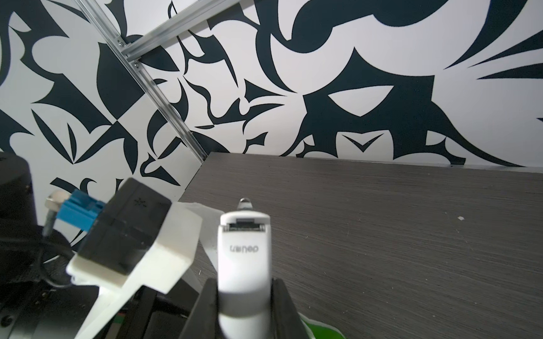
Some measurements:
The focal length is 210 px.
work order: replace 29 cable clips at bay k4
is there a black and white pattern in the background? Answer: yes, there is
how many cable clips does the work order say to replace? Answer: 29 cable clips
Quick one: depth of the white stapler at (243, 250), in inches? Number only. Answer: 3.0
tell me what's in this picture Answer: a white handheld object with lettering on it is between dark gripper fingers, with a dark wood-grain surface and bold black and white patterned panels behind it.
